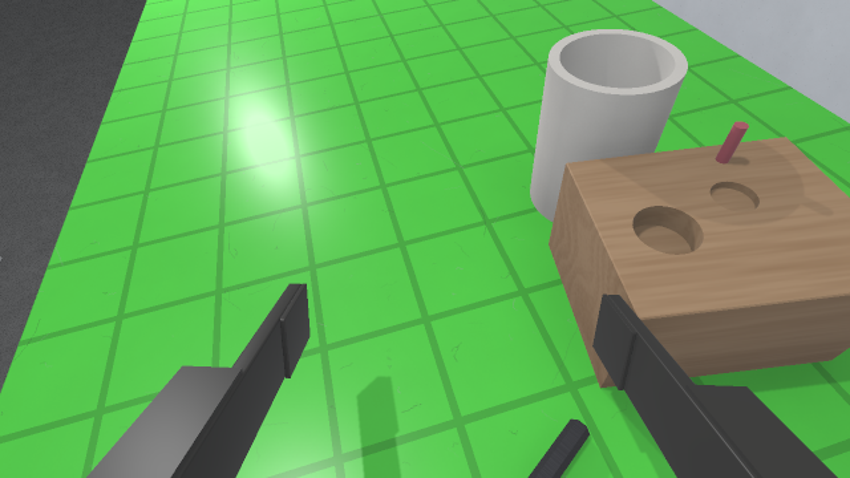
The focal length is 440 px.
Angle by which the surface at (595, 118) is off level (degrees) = 90
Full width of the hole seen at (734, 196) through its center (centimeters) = 1.7
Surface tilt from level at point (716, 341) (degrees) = 90
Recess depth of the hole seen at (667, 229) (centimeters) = 1.1
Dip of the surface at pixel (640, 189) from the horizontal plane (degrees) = 0
